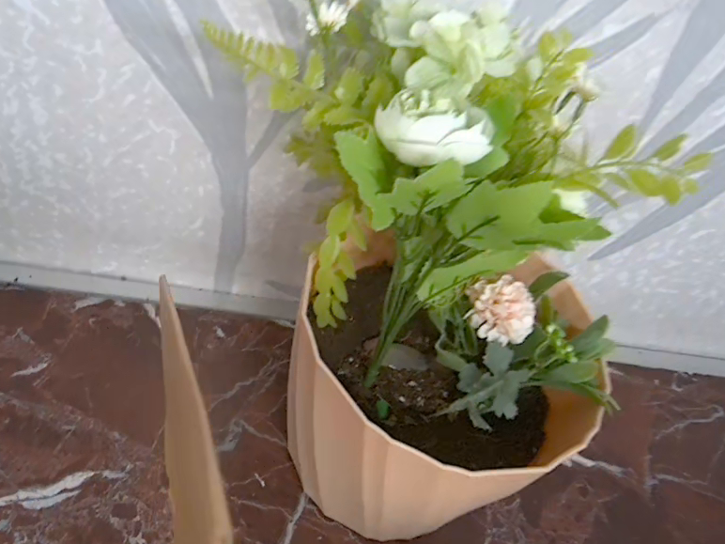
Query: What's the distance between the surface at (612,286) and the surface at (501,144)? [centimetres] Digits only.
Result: 37.4
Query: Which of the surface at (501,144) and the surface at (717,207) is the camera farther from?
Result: surface at (717,207)
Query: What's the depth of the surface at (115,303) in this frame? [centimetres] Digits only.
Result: 57.4
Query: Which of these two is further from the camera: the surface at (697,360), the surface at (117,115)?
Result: surface at (697,360)
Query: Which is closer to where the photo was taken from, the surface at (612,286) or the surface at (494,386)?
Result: surface at (494,386)
